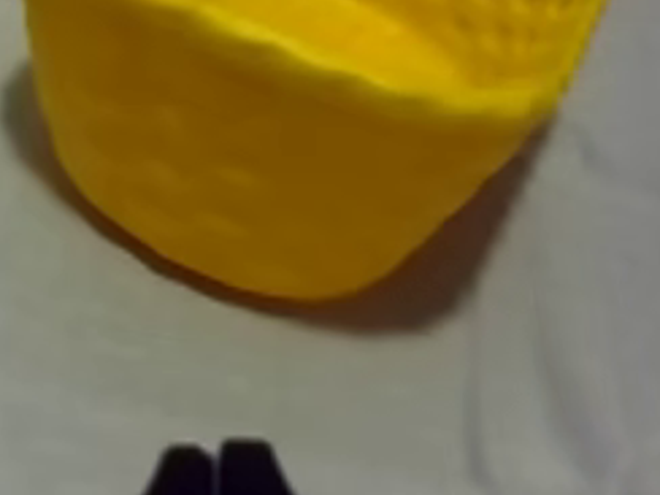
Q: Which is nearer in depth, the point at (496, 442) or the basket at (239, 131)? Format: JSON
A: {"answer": "basket at (239, 131)"}
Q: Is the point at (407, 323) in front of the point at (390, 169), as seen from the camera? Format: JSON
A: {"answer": false}
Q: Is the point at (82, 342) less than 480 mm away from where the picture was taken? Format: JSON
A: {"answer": true}
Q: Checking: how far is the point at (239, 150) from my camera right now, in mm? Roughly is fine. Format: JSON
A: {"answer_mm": 294}
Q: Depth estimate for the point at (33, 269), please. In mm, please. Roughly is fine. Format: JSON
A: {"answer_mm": 331}
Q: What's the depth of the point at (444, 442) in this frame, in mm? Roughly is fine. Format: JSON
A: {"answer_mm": 330}
